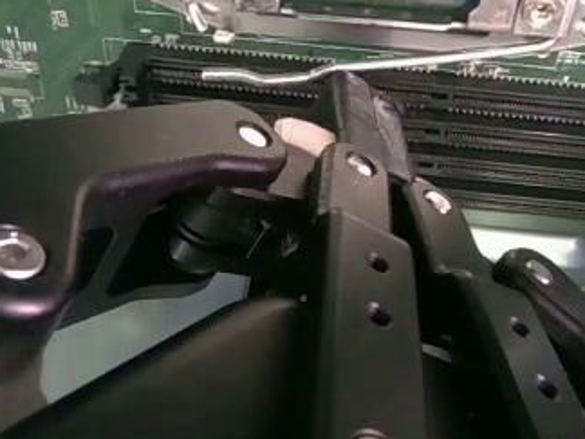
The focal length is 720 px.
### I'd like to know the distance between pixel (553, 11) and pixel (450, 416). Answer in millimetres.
96

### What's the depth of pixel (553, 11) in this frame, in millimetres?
144

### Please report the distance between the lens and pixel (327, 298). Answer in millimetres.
84

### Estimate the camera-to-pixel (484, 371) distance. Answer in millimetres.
90

